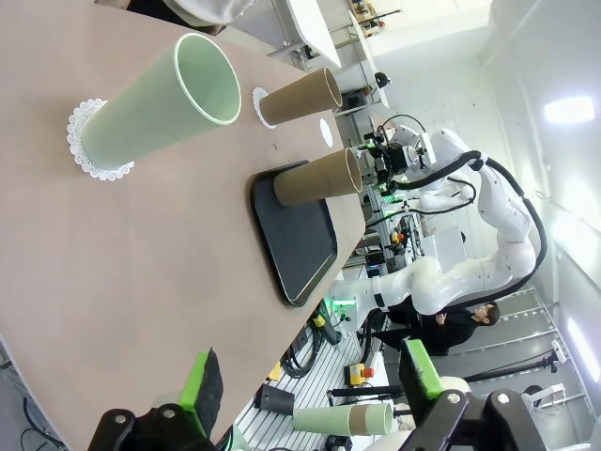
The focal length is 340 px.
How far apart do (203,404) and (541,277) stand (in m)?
4.74

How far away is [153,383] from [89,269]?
14.1 cm

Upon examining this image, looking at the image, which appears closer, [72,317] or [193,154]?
[72,317]

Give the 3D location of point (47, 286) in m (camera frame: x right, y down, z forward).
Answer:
(-0.223, 0.051, 0.238)

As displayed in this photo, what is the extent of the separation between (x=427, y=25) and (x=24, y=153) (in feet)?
13.74

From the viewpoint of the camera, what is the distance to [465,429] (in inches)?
3.19

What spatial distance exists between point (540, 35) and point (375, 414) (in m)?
3.25

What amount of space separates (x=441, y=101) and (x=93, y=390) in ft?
18.79

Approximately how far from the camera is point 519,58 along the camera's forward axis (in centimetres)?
284.5

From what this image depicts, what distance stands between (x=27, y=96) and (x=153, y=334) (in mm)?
285

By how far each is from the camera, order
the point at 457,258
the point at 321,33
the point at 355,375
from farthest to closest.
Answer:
the point at 457,258
the point at 321,33
the point at 355,375

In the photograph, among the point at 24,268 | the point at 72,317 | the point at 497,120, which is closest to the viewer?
the point at 24,268

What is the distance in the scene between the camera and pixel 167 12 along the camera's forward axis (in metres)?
0.63

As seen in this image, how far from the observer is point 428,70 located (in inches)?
189.00

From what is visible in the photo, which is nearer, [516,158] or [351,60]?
[351,60]

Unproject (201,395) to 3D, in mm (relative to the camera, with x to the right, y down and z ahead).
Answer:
(-33, 56, 101)

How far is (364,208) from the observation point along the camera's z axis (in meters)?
2.81

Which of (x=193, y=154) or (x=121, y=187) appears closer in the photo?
(x=121, y=187)

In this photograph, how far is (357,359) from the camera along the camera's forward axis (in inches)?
51.76

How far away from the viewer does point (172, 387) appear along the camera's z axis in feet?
1.11

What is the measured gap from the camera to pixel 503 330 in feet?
11.27

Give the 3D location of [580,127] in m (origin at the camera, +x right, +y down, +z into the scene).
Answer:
(2.279, -0.823, 2.001)

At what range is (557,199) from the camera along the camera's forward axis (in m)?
2.88
